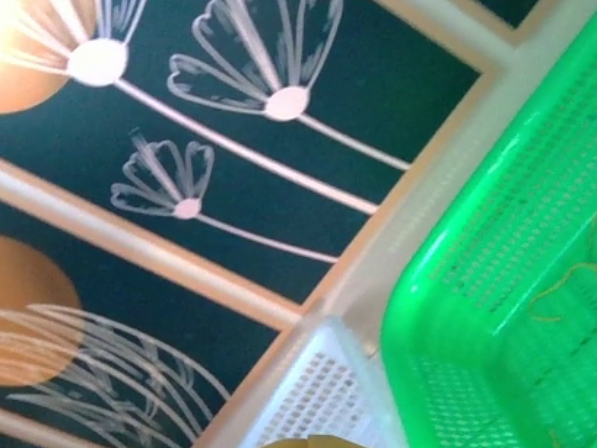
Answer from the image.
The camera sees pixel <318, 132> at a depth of 54.9 cm.
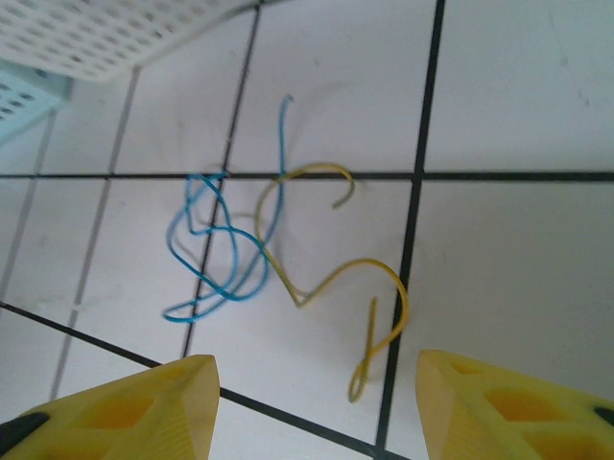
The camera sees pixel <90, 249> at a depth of 23.9 cm.
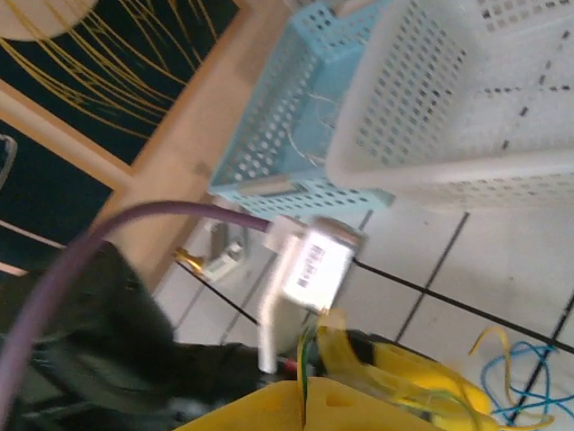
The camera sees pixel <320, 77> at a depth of 64.4 cm.
